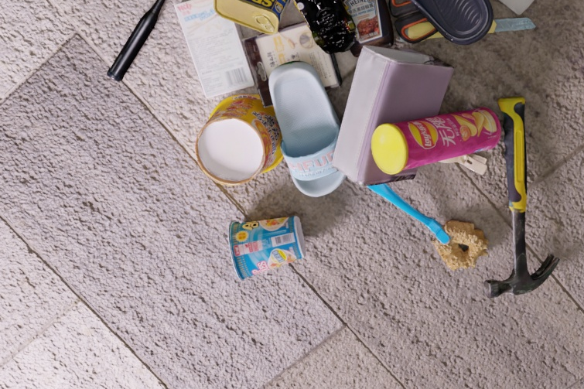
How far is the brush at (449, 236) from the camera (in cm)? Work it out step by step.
Edges: (386, 183), (470, 268)
True size across the view ~ 19.3 cm
Size in pixels = sqrt((470 - 386)**2 + (268 - 183)**2) = 120 px
Focal length ~ 710 px
Depth = focal length * true size / size in pixels = 710 * 19.3 / 120 = 114.2 cm
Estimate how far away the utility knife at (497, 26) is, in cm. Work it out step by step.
Edges: (400, 31), (529, 18)
True size across the view ~ 20.1 cm
Size in pixels = sqrt((529 - 400)**2 + (31 - 18)**2) = 130 px
Depth = focal length * true size / size in pixels = 710 * 20.1 / 130 = 109.8 cm
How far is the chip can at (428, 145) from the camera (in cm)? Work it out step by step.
Edges: (371, 151), (501, 129)
True size across the view ~ 19.6 cm
Size in pixels = sqrt((501 - 371)**2 + (151 - 129)**2) = 132 px
Depth = focal length * true size / size in pixels = 710 * 19.6 / 132 = 105.4 cm
